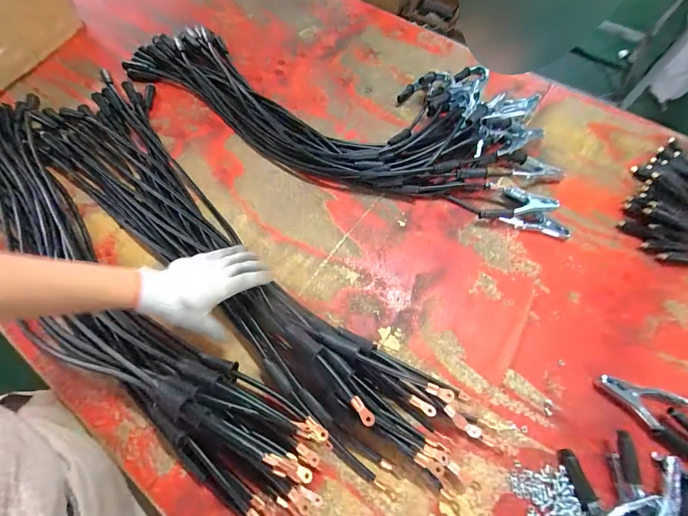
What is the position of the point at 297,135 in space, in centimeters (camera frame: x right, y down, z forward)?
(-10.3, -27.4, 72.0)

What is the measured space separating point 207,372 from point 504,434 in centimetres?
43.5

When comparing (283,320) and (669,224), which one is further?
(669,224)

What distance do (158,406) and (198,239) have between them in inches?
11.02

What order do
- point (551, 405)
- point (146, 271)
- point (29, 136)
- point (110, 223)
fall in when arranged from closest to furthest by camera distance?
point (146, 271)
point (551, 405)
point (110, 223)
point (29, 136)

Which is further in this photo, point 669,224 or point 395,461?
point 669,224

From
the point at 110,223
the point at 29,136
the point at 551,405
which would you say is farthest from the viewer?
the point at 29,136

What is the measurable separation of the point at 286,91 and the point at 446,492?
911 millimetres

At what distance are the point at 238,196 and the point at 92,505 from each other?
0.516 metres

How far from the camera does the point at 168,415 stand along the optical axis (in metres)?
0.409

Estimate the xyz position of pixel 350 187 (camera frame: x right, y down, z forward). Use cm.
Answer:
(1.5, -14.9, 68.2)

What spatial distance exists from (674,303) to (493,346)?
367mm

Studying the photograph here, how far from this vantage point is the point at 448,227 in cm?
65.0

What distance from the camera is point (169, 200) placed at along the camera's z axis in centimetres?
62.9

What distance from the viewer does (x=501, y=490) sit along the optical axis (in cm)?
44.1

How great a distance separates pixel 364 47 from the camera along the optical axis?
0.951 meters

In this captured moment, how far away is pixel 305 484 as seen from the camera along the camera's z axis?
431 millimetres

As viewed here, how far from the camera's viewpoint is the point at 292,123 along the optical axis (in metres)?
0.740

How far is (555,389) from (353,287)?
35.8cm

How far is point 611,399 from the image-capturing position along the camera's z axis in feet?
1.628

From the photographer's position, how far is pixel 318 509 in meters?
0.428

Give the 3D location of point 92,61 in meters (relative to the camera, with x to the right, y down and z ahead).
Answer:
(-0.674, -0.526, 0.867)

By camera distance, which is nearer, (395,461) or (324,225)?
(395,461)
